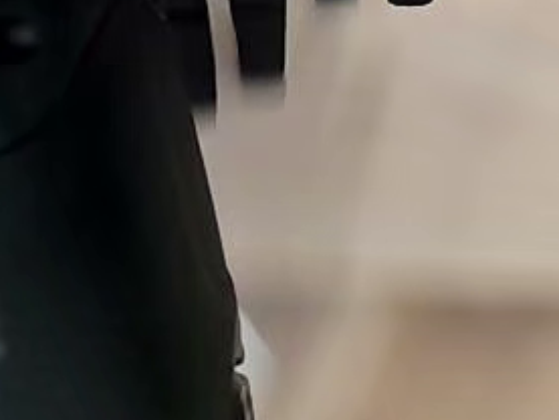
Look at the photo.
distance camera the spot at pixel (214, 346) Around 0.08 metres.
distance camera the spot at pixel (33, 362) Around 0.06 metres.
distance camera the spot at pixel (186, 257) Around 0.07 metres.
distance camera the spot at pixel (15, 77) Around 0.05 metres.
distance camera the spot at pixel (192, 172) Around 0.07 metres.
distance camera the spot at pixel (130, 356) Around 0.07 metres.
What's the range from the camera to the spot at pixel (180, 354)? Approximately 0.07 metres.
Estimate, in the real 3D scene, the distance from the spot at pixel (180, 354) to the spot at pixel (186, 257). approx 0.01 metres
